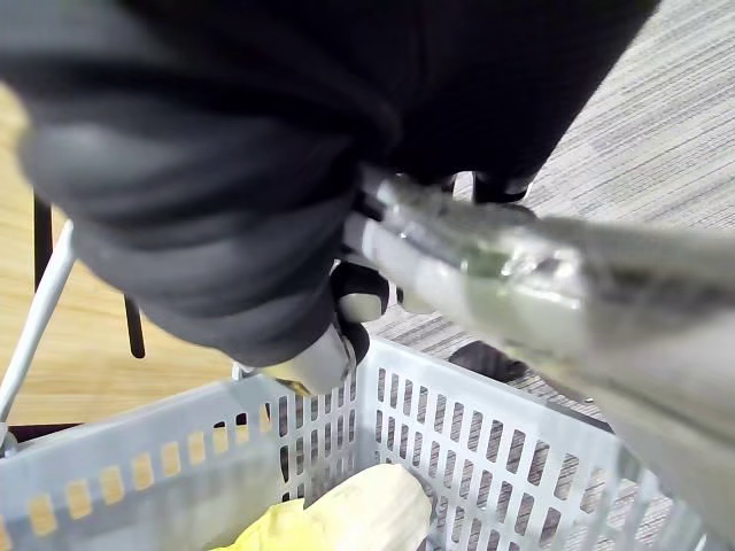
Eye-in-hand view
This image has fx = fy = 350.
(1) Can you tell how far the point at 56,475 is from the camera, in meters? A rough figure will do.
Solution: 0.18
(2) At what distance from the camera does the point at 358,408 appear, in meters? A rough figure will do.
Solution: 0.32
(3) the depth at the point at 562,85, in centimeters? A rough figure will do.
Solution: 6
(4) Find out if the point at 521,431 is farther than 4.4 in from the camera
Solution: yep
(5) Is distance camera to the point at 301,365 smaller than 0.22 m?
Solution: yep
